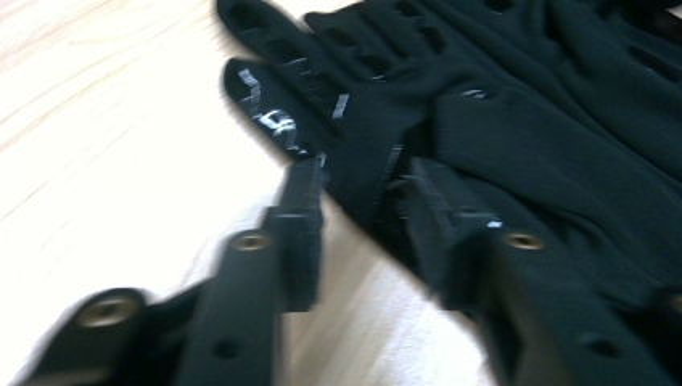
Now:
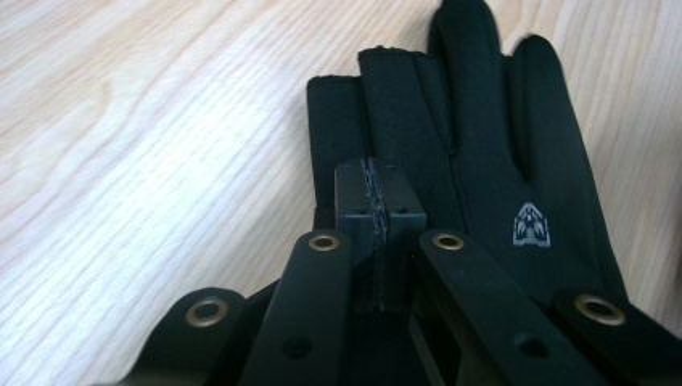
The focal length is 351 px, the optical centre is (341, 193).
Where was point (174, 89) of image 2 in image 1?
out of view
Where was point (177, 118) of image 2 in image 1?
out of view
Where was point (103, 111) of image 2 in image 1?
out of view
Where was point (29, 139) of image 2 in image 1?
out of view
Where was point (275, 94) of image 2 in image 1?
out of view
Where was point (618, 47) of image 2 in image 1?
out of view
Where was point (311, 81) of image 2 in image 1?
out of view
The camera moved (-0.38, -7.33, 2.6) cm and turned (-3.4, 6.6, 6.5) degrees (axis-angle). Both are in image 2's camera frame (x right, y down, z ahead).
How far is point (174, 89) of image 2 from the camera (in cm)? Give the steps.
Same point in image 1: out of view, so can't triangulate
Estimated depth ≈ 13.0 cm
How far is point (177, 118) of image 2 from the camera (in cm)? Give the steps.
Same point in image 1: out of view, so can't triangulate
Estimated depth ≈ 12.6 cm
